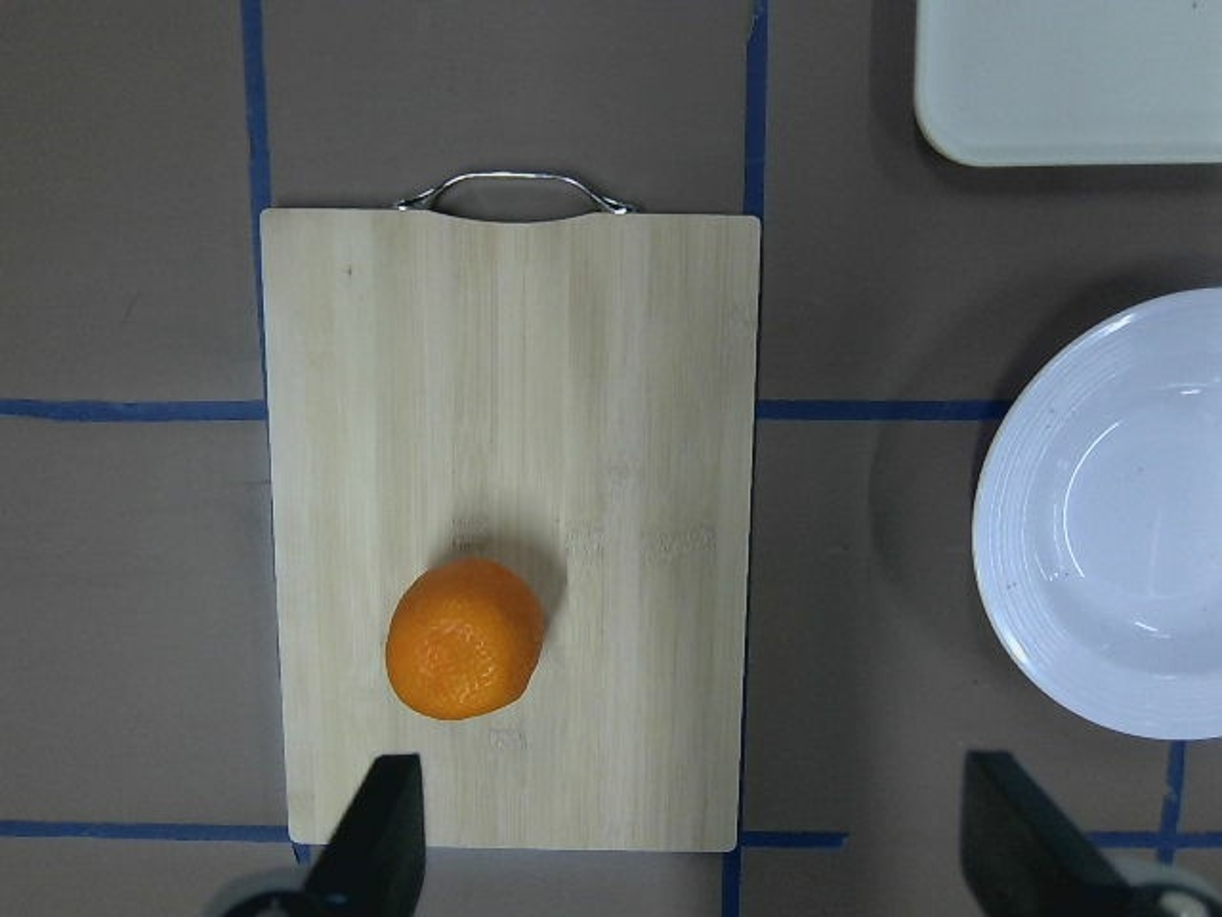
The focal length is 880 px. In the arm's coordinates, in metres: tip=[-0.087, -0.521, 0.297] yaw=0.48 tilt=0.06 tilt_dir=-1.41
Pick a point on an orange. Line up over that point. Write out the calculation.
Orange: at (466, 639)
Spot straight below the gripper: (651, 482)
Error right in the image ≈ -0.083 m
Error up in the image ≈ -0.058 m
Image right, in the arm's axes = (cos(yaw), sin(yaw)) = (cos(0.48), sin(0.48)) = (0.887, 0.462)
Image up, in the arm's axes = (-sin(yaw), cos(yaw)) = (-0.462, 0.887)
Move = error right * image right + error up * image up = -0.083 * (0.887, 0.462) + (-0.058) * (-0.462, 0.887) = (-0.047, -0.090) m
Goal = tip + move = (-0.087, -0.521) + (-0.047, -0.090) = (-0.134, -0.611) m
Distance to move = sqrt((-0.047)^2 + (-0.090)^2) = 0.102 m
Lined up to begin with (within 0.02 m)? 0.102 >= 0.02, so no
